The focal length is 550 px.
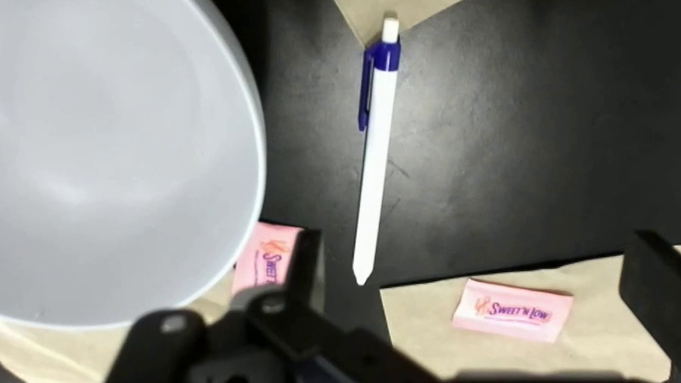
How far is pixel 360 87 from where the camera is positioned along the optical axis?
0.25 metres

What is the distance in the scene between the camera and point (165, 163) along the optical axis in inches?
10.37

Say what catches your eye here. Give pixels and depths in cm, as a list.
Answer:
- pen (376, 149): 24.5 cm
- round light-grey bowl (67, 103): 25.2 cm

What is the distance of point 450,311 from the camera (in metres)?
0.32

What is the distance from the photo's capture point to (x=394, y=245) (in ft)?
0.97

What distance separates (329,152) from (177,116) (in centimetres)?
7.1

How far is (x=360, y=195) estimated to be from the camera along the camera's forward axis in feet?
0.90

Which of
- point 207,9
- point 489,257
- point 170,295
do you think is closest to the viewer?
point 207,9

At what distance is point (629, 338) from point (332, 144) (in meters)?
0.22

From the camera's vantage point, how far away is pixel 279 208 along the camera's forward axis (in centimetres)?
28.6

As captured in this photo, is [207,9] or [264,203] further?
[264,203]

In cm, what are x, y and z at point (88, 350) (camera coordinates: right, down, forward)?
(-14.9, 9.4, 33.6)

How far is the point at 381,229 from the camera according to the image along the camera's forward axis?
0.29 metres

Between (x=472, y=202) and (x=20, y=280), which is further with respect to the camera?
(x=472, y=202)

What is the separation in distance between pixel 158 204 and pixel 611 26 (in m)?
0.22

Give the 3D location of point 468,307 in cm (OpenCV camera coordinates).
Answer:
(7.3, 6.6, 31.3)

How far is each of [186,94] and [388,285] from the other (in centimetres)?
15.0

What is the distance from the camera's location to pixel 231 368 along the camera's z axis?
11.3cm
